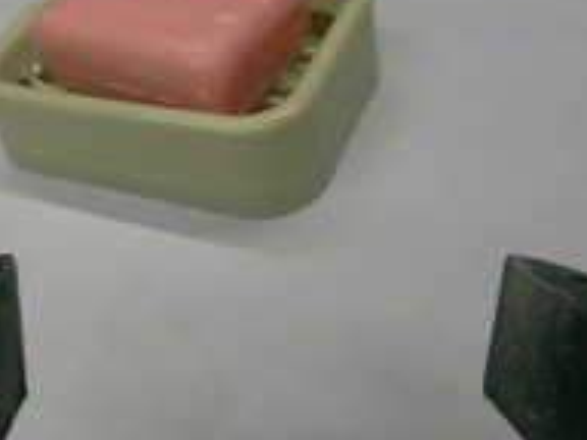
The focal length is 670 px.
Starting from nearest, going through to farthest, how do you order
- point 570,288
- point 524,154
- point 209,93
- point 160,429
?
point 570,288 → point 160,429 → point 209,93 → point 524,154

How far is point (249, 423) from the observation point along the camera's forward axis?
0.157m

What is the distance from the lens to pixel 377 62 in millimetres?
232

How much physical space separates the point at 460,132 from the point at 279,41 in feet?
0.203

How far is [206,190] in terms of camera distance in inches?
7.75

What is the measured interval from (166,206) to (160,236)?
0.012 m

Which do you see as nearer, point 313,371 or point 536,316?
point 536,316

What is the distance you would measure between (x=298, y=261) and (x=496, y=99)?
0.283 ft

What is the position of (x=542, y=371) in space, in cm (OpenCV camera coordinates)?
(3.3, 2.0, 9.3)

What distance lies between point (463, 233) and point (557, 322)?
0.100m

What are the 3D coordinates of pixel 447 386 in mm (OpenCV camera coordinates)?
(36, 39, 159)

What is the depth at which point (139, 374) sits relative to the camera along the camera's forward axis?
0.551 feet

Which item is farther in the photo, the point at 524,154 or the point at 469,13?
the point at 469,13

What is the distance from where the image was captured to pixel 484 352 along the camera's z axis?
164mm

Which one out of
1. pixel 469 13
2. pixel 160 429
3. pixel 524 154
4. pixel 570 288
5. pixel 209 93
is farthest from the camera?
pixel 469 13

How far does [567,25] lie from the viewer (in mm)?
243

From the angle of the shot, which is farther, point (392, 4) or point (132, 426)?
point (392, 4)

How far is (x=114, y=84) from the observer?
0.655 feet

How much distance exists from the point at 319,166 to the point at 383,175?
21 mm

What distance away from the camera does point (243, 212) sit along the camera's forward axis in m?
0.197

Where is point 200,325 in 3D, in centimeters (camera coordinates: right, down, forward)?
(-2.5, 2.8, 17.6)

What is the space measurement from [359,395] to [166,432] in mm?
47

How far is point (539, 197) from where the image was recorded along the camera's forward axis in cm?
19.5
